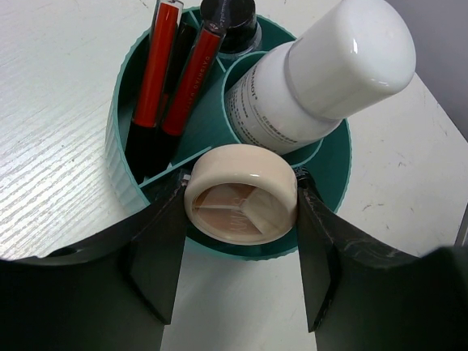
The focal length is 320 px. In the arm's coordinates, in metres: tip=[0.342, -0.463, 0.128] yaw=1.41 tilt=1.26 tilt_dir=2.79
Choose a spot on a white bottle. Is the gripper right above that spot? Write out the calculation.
White bottle: pixel (353, 59)
Where the gripper would land: (241, 195)
Offset right in the image ≈ -0.002 m
Offset up in the image ≈ 0.027 m
Image right, in the arm's axes = (cos(yaw), sin(yaw)) = (cos(1.41), sin(1.41)) = (0.160, 0.987)
Image up, in the arm's axes = (-sin(yaw), cos(yaw)) = (-0.987, 0.160)
Move = offset right × image right + offset up × image up = -0.002 × (0.160, 0.987) + 0.027 × (-0.987, 0.160) = (-0.027, 0.002) m
Goal = tip + move = (0.342, -0.463) + (-0.027, 0.002) = (0.315, -0.461) m
Distance to move = √((-0.027)² + 0.002²) = 0.027 m
Lined up (within 0.02 m)? 0.027 ≥ 0.02, so no
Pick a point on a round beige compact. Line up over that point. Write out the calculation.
Round beige compact: pixel (240, 200)
Where the gripper would land: (241, 195)
Offset right in the image ≈ -0.005 m
Offset up in the image ≈ -0.005 m
Image right, in the arm's axes = (cos(yaw), sin(yaw)) = (cos(1.41), sin(1.41)) = (0.160, 0.987)
Image up, in the arm's axes = (-sin(yaw), cos(yaw)) = (-0.987, 0.160)
Move = offset right × image right + offset up × image up = -0.005 × (0.160, 0.987) + (-0.005) × (-0.987, 0.160) = (0.004, -0.006) m
Goal = tip + move = (0.342, -0.463) + (0.004, -0.006) = (0.346, -0.469) m
Distance to move = √(0.004² + (-0.006)²) = 0.007 m
Lined up already (within 0.02 m)? 0.007 < 0.02, so yes
